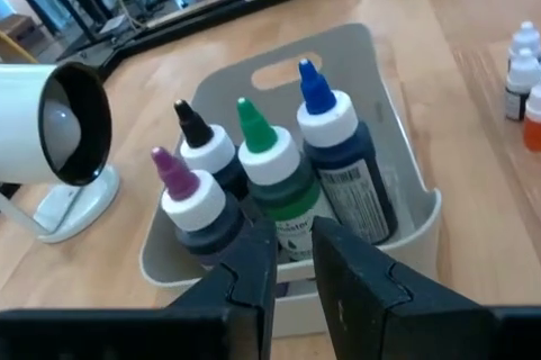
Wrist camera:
### Which way should the camera pan to bring the lamp to the centre of the view, right or left? Format: JSON
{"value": "left"}

### From the wrist camera's view, which side of the lamp faces away from the gripper: right or left? Format: JSON
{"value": "left"}

### In a top-to-bottom list of what's in the photo, would the green-tipped bottle @ <285, 188> be placed ahead of the lamp? Format: JSON
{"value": "no"}

### If the screen darkens row by row starting at the bottom, which of the lamp or the green-tipped bottle @ <285, 188> goes dark first? Format: JSON
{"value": "the green-tipped bottle"}

